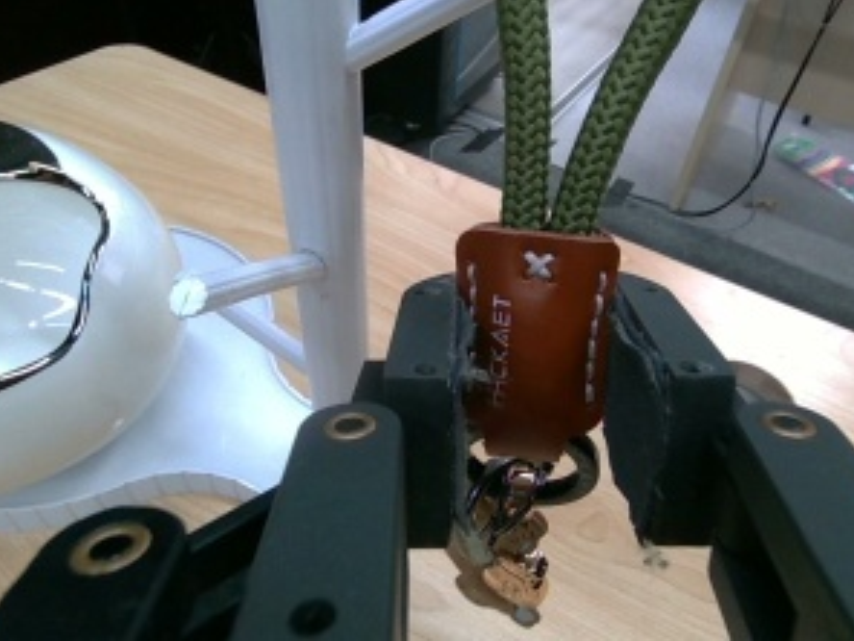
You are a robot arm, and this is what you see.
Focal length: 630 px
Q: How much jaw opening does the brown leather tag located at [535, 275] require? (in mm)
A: Width-wise, the brown leather tag located at [535, 275] comes in at 19 millimetres.
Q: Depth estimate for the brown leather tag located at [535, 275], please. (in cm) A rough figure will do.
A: Relative to the camera, the brown leather tag located at [535, 275] sits at a depth of 9 centimetres.
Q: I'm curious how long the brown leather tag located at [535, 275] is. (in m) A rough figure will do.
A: Physically, the brown leather tag located at [535, 275] is about 0.03 metres in length.
